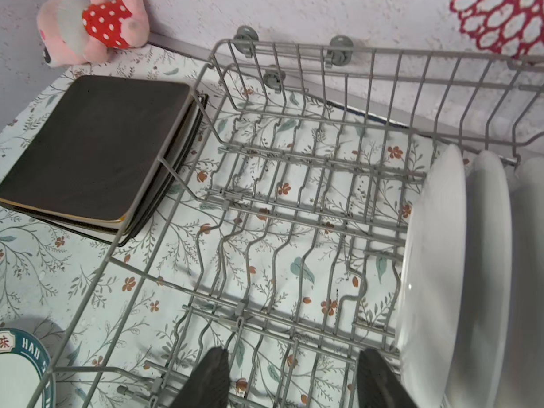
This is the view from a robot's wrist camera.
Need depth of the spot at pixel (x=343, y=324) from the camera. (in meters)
0.296 meters from the camera.

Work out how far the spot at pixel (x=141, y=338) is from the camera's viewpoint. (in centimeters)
It's 33.8 centimeters away.

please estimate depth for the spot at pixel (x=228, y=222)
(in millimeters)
Close to 372 millimeters.

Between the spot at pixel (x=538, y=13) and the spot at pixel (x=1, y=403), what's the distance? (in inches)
Looks like 25.0 inches.

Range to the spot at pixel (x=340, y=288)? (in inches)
12.2 inches.

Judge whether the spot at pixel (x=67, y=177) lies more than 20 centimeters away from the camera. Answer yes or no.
Yes.

